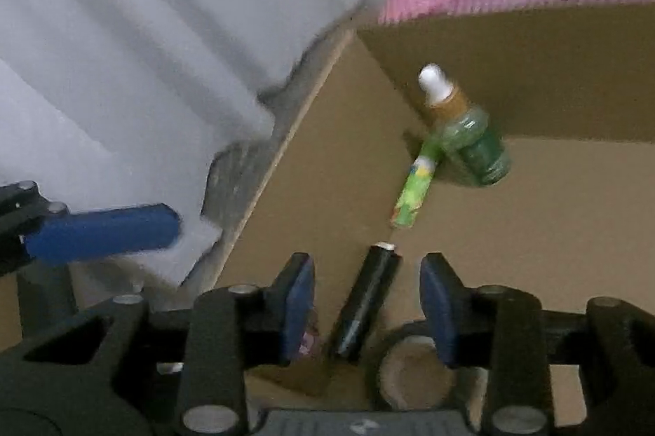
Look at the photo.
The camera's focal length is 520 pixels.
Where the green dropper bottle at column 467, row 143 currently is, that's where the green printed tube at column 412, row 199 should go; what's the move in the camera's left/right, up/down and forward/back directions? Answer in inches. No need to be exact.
right by 1, up by 2, back by 2
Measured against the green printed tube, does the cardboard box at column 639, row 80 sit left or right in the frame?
right
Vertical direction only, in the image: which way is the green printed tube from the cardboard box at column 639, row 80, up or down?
down
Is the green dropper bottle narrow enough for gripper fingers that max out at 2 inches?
Yes.
